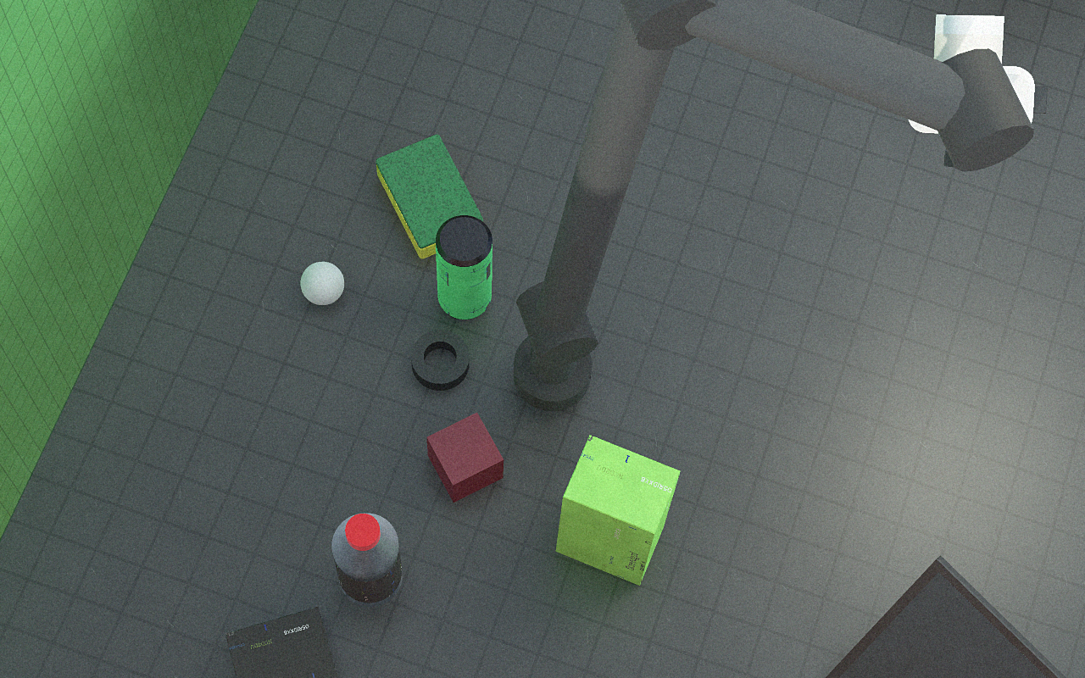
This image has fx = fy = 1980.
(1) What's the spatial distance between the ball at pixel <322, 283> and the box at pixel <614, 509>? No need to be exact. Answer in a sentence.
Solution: Measured point to point, the ball at pixel <322, 283> and the box at pixel <614, 509> are 40 cm apart.
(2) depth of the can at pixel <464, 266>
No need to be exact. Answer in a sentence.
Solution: The photo places the can at pixel <464, 266> at a depth of 183 cm.
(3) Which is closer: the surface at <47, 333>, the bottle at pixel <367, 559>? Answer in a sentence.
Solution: Of the surface at <47, 333> and the bottle at pixel <367, 559>, the shallower in depth is the bottle at pixel <367, 559>.
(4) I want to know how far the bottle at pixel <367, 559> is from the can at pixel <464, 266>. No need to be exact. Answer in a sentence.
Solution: Measured point to point, the bottle at pixel <367, 559> and the can at pixel <464, 266> are 29 cm apart.
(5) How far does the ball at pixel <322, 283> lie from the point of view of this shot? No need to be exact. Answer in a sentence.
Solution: From where the picture was taken, the ball at pixel <322, 283> is about 191 cm away.
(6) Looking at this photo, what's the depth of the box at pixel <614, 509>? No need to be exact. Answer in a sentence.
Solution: From the lens, the box at pixel <614, 509> is about 170 cm away.
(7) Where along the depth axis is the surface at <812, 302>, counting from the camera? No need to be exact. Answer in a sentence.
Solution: The surface at <812, 302> lies at roughly 197 cm from the camera.
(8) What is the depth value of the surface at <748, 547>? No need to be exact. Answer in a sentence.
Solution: The camera is separated from the surface at <748, 547> by 187 cm.
